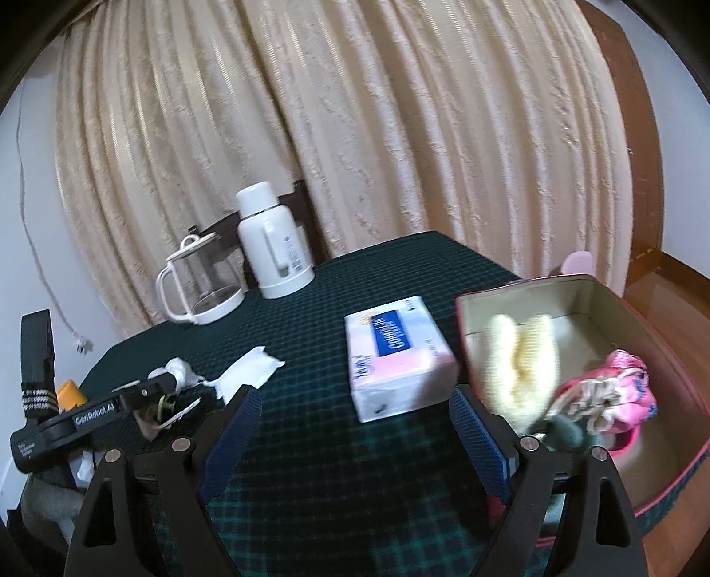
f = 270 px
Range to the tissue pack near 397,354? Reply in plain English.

Around 232 mm.

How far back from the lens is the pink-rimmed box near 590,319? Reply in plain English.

It's about 241 mm away.

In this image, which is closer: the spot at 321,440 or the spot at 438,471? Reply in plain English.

The spot at 438,471 sits closer.

